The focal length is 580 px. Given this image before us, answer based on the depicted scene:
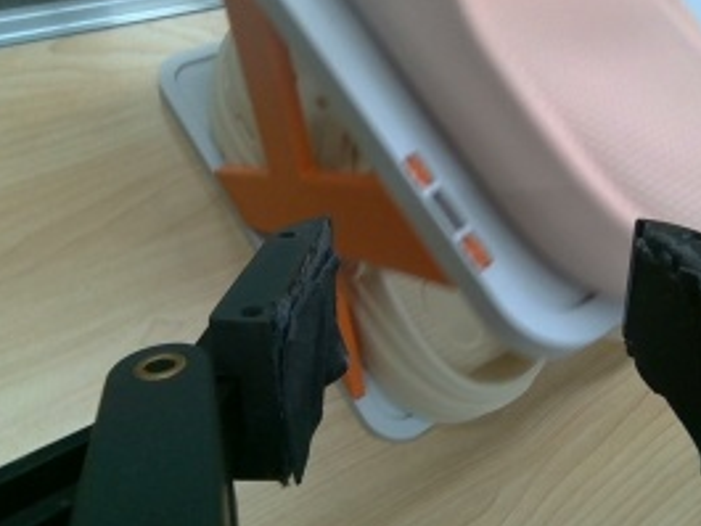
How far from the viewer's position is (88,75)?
1.144ft

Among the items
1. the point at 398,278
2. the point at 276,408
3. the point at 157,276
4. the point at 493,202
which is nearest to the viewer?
the point at 276,408

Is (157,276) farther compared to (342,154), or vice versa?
(157,276)

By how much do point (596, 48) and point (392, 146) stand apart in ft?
0.272

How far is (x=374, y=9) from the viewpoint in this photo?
0.523 feet

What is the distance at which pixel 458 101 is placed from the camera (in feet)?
0.487

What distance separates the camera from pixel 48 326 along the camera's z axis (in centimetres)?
28.7

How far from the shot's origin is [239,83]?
0.287 meters

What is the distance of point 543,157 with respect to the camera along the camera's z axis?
0.138m

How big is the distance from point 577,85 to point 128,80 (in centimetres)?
27.5

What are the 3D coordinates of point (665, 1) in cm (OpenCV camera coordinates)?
(11.3, -9.5, 19.2)

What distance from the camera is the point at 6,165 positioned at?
317 mm

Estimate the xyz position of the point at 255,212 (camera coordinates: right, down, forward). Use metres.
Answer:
(-0.045, -0.025, 0.287)

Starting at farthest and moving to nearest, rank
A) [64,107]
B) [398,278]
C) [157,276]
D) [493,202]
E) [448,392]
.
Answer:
[64,107], [157,276], [398,278], [448,392], [493,202]

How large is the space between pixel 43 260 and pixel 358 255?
0.179 metres

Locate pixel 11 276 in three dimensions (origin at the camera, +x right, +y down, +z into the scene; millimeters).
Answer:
(-158, 6, 294)

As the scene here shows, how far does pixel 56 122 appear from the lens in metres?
0.332

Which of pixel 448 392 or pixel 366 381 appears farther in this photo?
pixel 366 381

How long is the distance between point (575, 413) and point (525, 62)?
21.9 centimetres

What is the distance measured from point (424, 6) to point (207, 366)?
11.7 cm

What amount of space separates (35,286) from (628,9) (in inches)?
11.20

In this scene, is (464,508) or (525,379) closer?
(525,379)

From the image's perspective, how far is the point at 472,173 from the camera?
15.2cm
